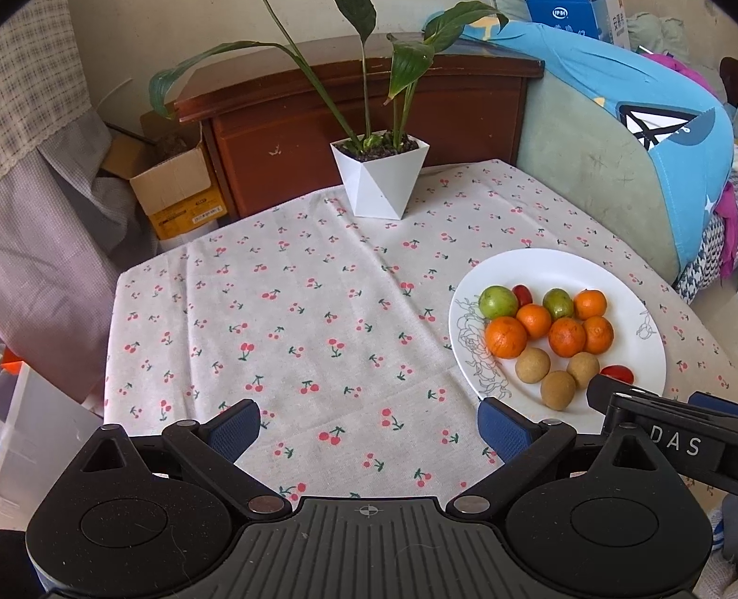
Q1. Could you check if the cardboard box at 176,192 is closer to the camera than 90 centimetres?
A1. Yes.

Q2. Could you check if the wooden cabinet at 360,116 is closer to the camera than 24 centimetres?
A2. No.

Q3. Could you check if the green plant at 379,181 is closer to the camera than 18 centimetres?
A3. No.

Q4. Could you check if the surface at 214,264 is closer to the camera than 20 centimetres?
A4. No.

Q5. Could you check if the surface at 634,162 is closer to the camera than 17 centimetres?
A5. No.

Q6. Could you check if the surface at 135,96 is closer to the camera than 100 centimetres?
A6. Yes.

